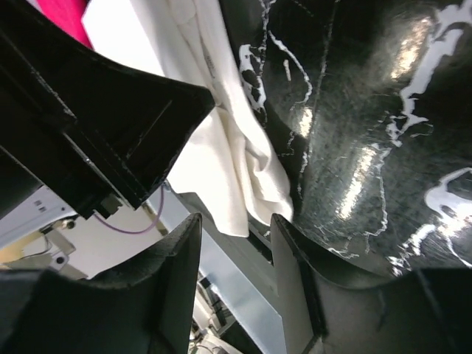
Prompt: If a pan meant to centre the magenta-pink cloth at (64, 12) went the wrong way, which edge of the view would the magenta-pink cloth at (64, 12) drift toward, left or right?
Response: left

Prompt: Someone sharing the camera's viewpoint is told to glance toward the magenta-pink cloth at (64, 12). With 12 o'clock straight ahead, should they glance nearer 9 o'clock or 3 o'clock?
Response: 9 o'clock

